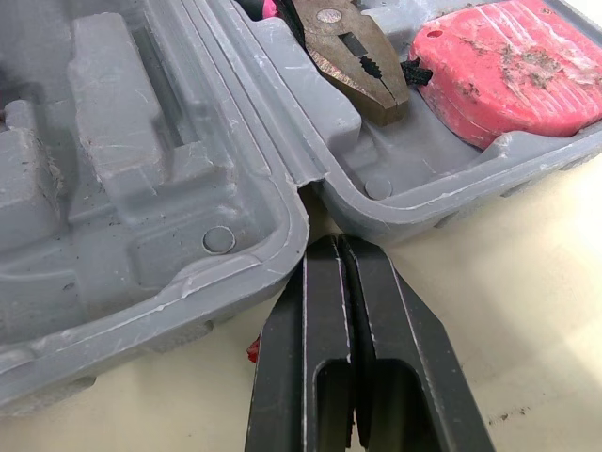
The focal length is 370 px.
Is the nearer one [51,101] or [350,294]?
[350,294]

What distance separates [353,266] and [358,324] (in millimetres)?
18

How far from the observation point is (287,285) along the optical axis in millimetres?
79

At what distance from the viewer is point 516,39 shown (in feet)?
0.389

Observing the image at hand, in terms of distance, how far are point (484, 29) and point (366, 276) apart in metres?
0.100

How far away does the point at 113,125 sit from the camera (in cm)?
9.3

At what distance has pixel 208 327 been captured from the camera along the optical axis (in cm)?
7.9

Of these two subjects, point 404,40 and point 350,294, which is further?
point 404,40

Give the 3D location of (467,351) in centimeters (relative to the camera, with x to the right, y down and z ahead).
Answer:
(4.4, 3.3, 9.5)

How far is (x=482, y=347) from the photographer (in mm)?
96

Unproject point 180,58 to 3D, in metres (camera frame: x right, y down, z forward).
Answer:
(-0.036, -0.050, 0.107)

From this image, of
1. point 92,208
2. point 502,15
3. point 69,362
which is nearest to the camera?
point 69,362

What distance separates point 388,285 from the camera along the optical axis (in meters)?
0.074

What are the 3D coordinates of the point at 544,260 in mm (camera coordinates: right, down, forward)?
(74, 10, 110)

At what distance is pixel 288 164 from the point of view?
0.090m

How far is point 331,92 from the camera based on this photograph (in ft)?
0.344

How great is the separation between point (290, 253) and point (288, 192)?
0.050 feet

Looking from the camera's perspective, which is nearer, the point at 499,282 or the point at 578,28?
the point at 499,282

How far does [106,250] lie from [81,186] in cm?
1.9

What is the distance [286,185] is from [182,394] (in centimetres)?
5.4

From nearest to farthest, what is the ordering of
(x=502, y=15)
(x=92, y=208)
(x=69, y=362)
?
(x=69, y=362) < (x=92, y=208) < (x=502, y=15)

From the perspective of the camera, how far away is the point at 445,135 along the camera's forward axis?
12.1cm

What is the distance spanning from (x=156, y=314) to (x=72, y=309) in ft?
0.097
